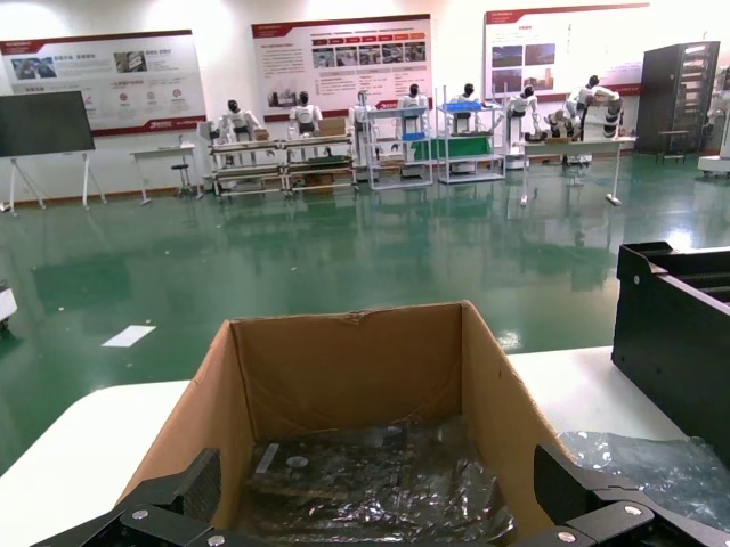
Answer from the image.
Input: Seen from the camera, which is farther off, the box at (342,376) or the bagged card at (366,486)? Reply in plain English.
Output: The box, by depth.
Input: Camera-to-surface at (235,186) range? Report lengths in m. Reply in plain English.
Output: The depth is 6.5 m.
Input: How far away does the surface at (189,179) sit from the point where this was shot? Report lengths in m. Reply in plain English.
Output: The depth is 6.4 m.
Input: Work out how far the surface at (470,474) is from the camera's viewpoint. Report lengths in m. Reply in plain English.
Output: It's roughly 0.4 m from the lens.
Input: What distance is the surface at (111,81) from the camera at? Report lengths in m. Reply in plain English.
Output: Somewhere near 6.1 m.
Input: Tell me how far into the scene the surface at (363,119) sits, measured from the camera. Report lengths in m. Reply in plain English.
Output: Approximately 6.2 m.
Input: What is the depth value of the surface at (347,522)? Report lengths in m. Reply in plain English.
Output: I'd say 0.4 m.
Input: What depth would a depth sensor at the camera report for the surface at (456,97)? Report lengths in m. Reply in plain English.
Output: The surface at (456,97) sits about 6.6 m away.
